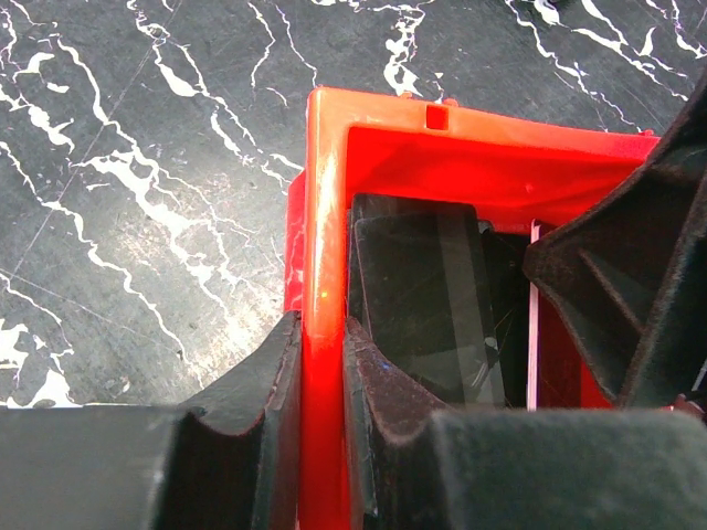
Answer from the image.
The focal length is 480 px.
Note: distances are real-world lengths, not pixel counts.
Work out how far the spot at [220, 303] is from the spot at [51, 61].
Around 16.8 centimeters
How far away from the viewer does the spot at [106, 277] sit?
Around 22.9 centimeters
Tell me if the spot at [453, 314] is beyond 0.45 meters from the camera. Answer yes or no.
No
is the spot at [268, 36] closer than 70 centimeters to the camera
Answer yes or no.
Yes
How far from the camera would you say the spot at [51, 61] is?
Around 25.4 centimeters
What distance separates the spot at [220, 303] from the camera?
Around 23.2 centimeters
